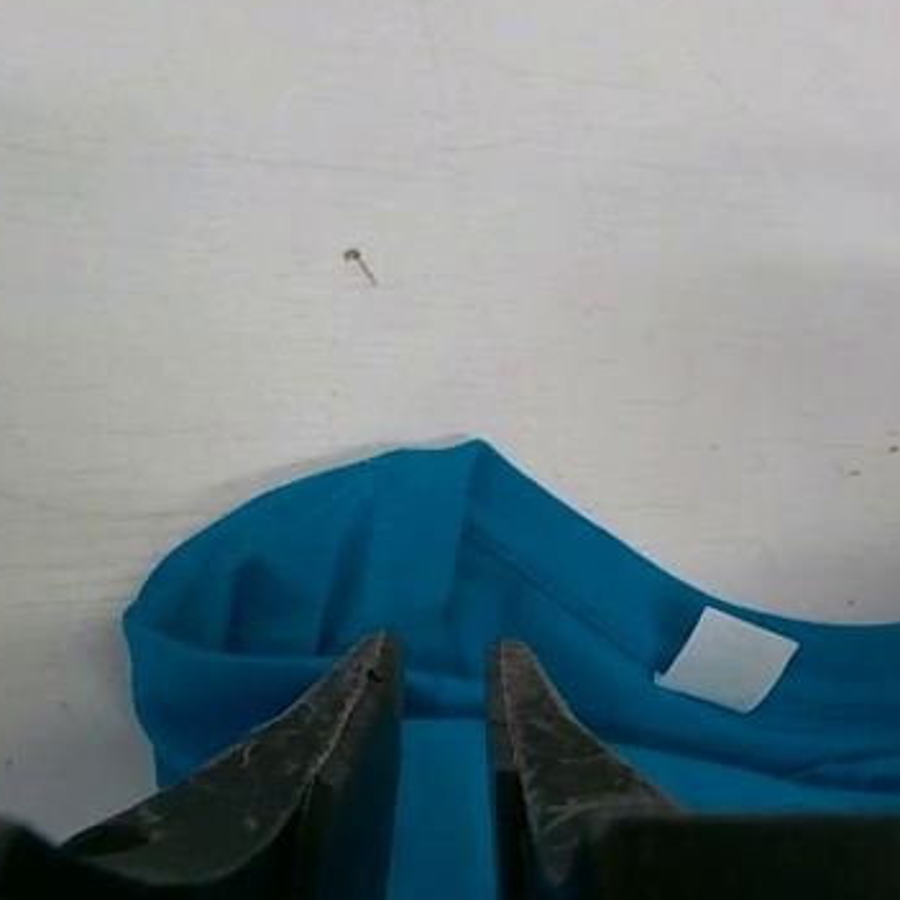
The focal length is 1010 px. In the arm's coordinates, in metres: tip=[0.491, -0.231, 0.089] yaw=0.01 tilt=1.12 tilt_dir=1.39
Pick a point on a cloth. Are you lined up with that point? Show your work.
Cloth: pixel (430, 545)
Spot straight below the gripper: (334, 688)
Gap right in the image ≈ 0.017 m
Gap up in the image ≈ 0.030 m
Image right, in the arm's axes = (cos(yaw), sin(yaw)) = (cos(0.01), sin(0.01)) = (1.000, 0.010)
Image up, in the arm's axes = (-sin(yaw), cos(yaw)) = (-0.010, 1.000)
Move = gap right × image right + gap up × image up = 0.017 × (1.000, 0.010) + 0.030 × (-0.010, 1.000) = (0.017, 0.030) m
New position = tip + move = (0.491, -0.231) + (0.017, 0.030) = (0.508, -0.201) m
Distance to move = √(0.017² + 0.030²) = 0.034 m
Lined up (within 0.02 m)? 0.034 ≥ 0.02, so no
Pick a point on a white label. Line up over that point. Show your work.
White label: pixel (732, 660)
Spot straight below the gripper: (334, 688)
Gap right in the image ≈ 0.091 m
Gap up in the image ≈ 0.008 m
Image right, in the arm's axes = (cos(yaw), sin(yaw)) = (cos(0.01), sin(0.01)) = (1.000, 0.010)
Image up, in the arm's axes = (-sin(yaw), cos(yaw)) = (-0.010, 1.000)
Move = gap right × image right + gap up × image up = 0.091 × (1.000, 0.010) + 0.008 × (-0.010, 1.000) = (0.091, 0.009) m
New position = tip + move = (0.491, -0.231) + (0.091, 0.009) = (0.582, -0.222) m
Distance to move = √(0.091² + 0.009²) = 0.091 m
Lined up to begin with (within 0.02 m)? 0.091 ≥ 0.02, so no
